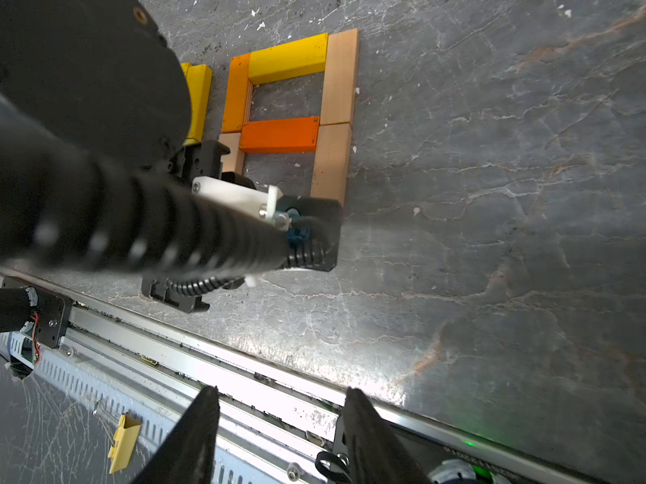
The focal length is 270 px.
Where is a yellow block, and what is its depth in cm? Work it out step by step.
Pixel: (292, 59)
Edges: (249, 69), (326, 51)
Size in pixels = √((326 − 249)² + (69 − 51)²) = 79 px
Real size ≈ 8.8 cm
Distance = focal length × real size / size in pixels = 270 × 8.8 / 79 = 30.1 cm
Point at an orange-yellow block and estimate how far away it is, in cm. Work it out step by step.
Pixel: (289, 134)
Edges: (279, 119), (280, 152)
Size in pixels = √((280 − 279)² + (152 − 119)²) = 33 px
Real size ≈ 3.3 cm
Distance = focal length × real size / size in pixels = 270 × 3.3 / 33 = 27.0 cm
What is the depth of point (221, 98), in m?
0.340
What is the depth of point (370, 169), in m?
0.254
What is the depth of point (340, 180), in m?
0.249
